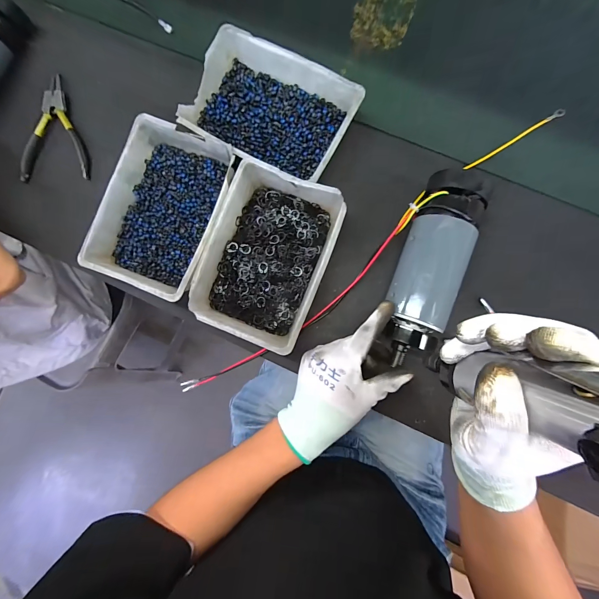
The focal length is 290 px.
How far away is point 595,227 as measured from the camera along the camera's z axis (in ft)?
1.251

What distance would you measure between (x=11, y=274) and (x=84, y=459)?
3.997ft

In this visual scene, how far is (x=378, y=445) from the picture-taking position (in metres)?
0.504

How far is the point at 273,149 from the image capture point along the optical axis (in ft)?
1.296

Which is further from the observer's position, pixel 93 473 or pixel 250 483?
pixel 93 473

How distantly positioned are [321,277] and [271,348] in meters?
0.100

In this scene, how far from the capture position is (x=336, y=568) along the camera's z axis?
0.250m

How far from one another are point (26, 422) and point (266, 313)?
1483 mm

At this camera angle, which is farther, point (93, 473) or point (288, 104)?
point (93, 473)

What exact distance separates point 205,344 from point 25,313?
25.87 inches

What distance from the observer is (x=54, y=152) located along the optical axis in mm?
439

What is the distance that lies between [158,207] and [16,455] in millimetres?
1554

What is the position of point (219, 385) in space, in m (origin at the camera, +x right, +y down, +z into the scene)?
(-0.428, 0.458, 1.546)

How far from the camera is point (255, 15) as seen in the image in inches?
22.06

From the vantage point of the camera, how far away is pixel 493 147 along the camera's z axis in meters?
0.380

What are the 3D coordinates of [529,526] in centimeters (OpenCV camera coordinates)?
(17.4, 17.2, 21.9)

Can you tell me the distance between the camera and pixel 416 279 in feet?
1.081

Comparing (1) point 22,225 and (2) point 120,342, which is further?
(2) point 120,342

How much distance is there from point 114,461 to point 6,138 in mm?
1246

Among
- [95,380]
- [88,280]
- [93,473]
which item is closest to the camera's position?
[88,280]

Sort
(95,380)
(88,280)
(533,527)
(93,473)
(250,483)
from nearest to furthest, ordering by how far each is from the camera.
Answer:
(533,527), (250,483), (88,280), (95,380), (93,473)

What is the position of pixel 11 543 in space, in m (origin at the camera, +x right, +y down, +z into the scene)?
(-1.164, 0.985, 1.169)

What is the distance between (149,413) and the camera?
4.467 feet
